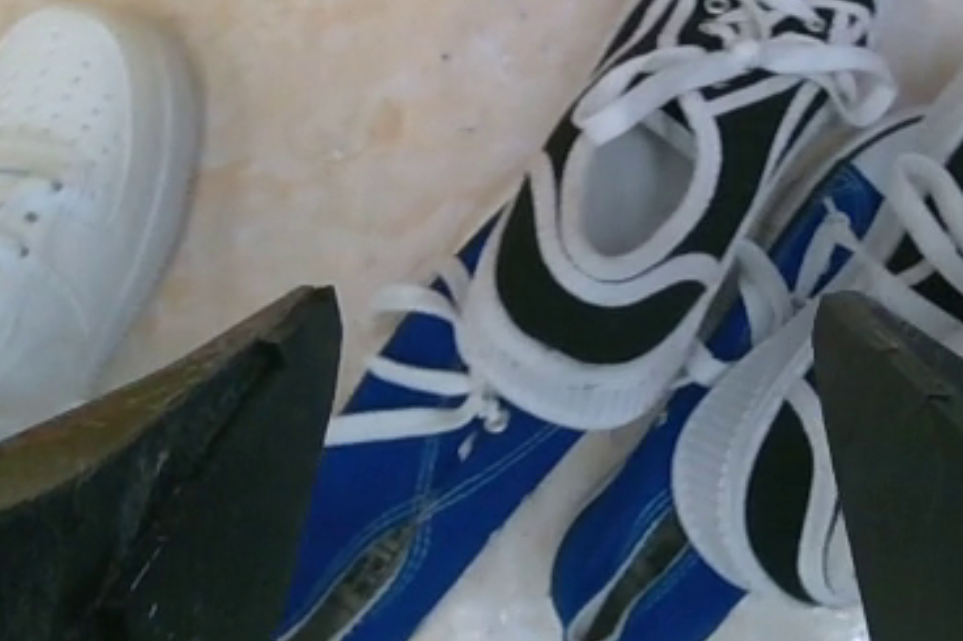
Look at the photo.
**Question:** Determine whether the blue sneaker at column 637, row 595 is within 40 cm of the end-effector fingertips. Reply YES or NO.
**Answer:** YES

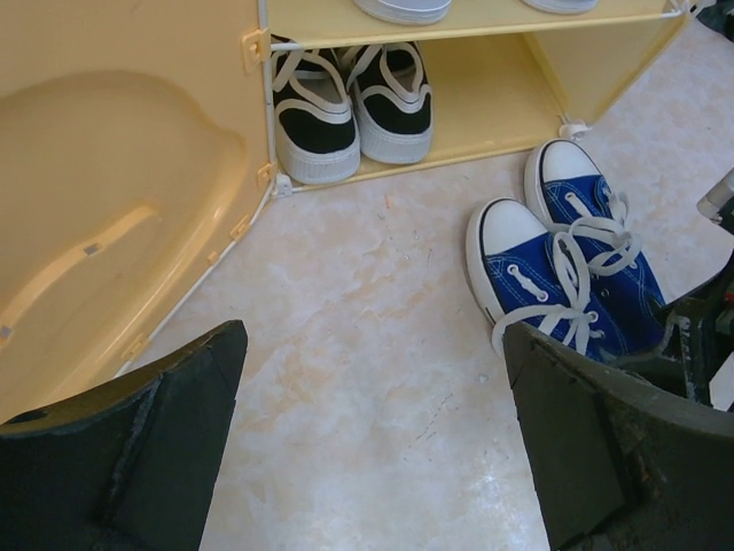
**Question:** Determine whether the blue sneaker at column 529, row 272 is within 60 cm of the end-effector fingertips. Reply YES or NO.
**Answer:** YES

